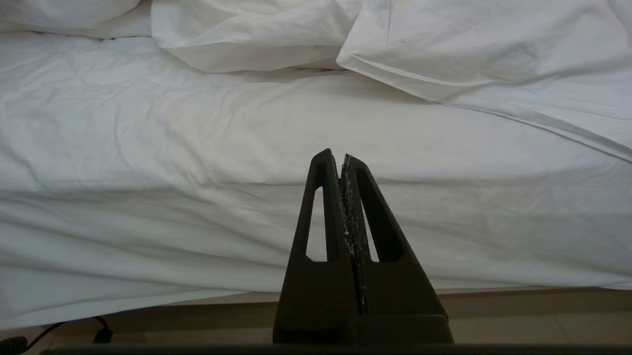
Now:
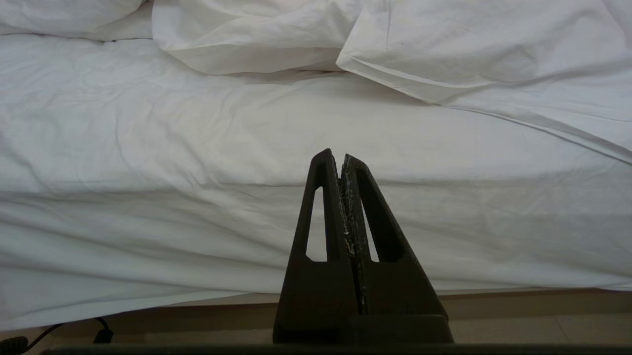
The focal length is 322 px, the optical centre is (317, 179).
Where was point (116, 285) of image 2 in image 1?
[116, 284]
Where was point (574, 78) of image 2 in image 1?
[576, 76]
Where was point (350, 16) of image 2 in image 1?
[350, 14]
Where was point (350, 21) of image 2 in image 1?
[350, 19]
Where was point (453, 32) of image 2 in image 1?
[454, 30]
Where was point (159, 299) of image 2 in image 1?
[158, 298]
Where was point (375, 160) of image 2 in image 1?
[374, 159]
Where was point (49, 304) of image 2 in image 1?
[48, 303]
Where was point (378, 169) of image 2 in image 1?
[377, 168]
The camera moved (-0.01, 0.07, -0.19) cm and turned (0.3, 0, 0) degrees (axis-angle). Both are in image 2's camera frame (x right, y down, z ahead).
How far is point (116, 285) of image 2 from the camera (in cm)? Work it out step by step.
Same point in image 1: (116, 284)
Lens distortion: small
Without the rotation = (116, 284) rotated by (-0.3, 0, 0) degrees = (116, 286)
Parallax in y = 286 - 285 = 1 px, too small to triangulate
Depth by eye ≈ 47.2 cm
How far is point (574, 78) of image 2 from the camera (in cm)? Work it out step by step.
Same point in image 1: (576, 76)
Lens distortion: small
Without the rotation = (576, 76) rotated by (-0.3, 0, 0) degrees = (576, 78)
Parallax in x = 576 - 574 = 2 px, too small to triangulate
Depth by eye ≈ 40.0 cm
